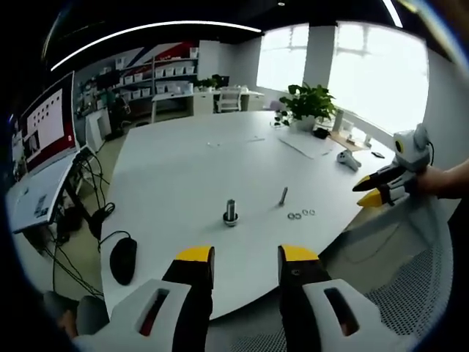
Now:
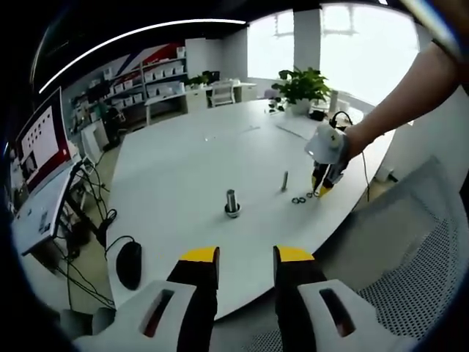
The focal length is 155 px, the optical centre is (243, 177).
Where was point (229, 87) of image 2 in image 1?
[237, 94]
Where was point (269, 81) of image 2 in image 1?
[276, 93]
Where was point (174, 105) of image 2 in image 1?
[180, 105]
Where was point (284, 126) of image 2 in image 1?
[288, 141]
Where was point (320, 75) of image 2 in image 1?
[328, 93]
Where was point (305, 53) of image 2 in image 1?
[316, 69]
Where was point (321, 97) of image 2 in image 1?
[326, 116]
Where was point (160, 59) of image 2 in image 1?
[173, 57]
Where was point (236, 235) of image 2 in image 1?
[232, 243]
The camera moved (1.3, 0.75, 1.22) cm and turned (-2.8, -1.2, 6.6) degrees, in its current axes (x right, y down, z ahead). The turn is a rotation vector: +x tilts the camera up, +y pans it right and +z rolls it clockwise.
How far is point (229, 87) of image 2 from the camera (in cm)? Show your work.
Match in image 1: (237, 94)
Lens distortion: too large to triangulate
Depth ≈ 297.6 cm
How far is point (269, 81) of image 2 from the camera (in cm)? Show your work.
Match in image 1: (276, 93)
Lens distortion: too large to triangulate
Depth ≈ 355.2 cm
